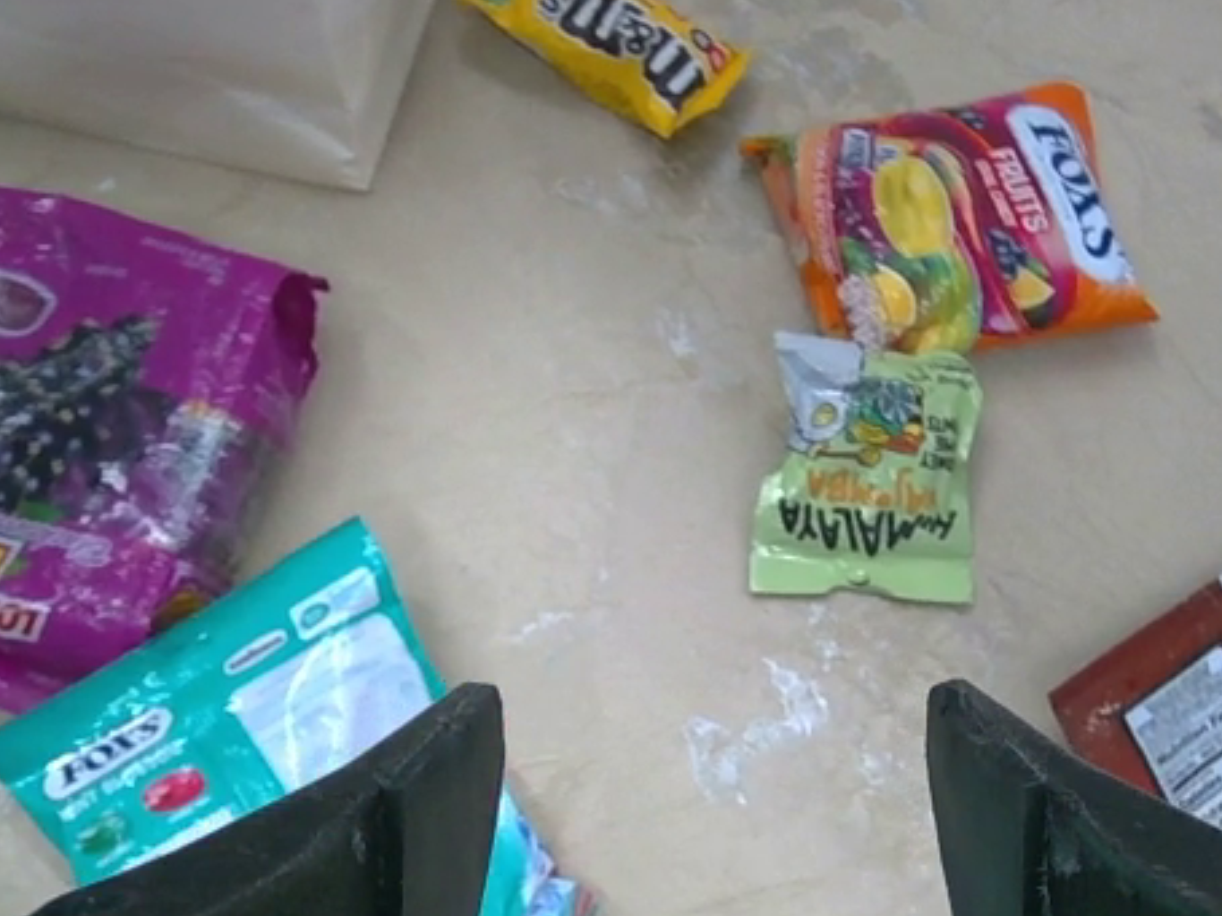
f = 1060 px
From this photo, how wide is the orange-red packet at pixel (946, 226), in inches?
5.1
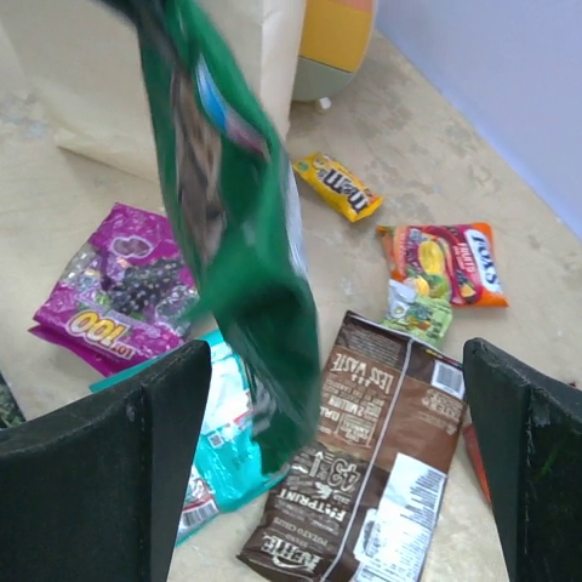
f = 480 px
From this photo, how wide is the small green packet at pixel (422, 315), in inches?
1.8
